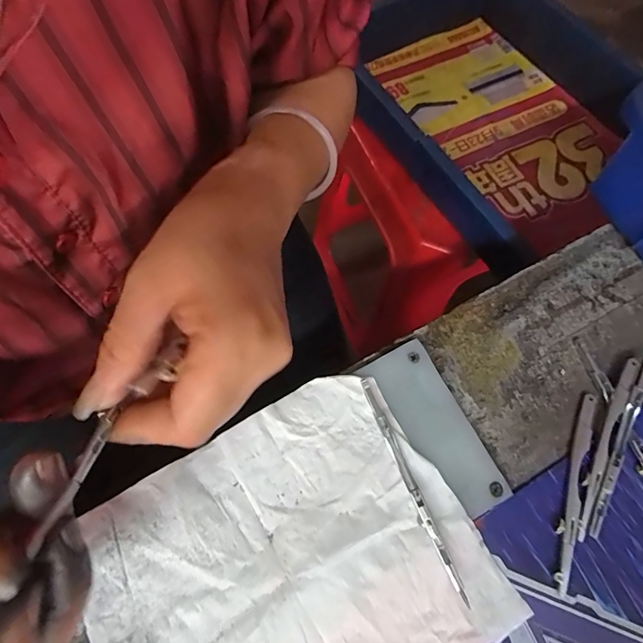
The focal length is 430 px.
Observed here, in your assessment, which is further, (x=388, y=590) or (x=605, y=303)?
(x=605, y=303)

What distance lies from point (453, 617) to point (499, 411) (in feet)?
0.340

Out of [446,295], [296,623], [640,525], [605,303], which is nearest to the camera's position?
[296,623]

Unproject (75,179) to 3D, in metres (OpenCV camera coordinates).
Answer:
(-0.115, -0.066, 0.199)

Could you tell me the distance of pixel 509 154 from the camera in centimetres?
52.2

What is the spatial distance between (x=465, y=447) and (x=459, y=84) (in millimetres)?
541

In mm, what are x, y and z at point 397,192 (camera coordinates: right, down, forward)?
(91, -156, 511)

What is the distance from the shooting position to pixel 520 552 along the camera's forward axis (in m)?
0.211

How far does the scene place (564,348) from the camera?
0.828 ft

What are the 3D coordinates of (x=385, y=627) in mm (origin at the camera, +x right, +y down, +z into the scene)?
(29, 139, 193)

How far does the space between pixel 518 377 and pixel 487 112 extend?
45.0cm

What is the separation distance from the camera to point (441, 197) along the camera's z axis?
467mm

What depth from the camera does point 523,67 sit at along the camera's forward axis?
0.585 m

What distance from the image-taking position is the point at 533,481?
0.736 feet

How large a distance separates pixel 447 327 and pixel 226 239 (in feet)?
0.486

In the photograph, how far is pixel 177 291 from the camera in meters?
0.165

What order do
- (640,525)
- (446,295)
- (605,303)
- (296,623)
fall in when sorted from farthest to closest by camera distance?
(446,295)
(605,303)
(640,525)
(296,623)

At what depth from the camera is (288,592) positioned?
0.633 feet

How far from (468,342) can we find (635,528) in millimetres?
123

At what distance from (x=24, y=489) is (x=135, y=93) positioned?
0.172 m

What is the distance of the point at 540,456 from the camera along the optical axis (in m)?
0.230

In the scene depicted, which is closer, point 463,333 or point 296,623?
point 296,623

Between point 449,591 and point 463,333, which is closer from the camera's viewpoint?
point 449,591
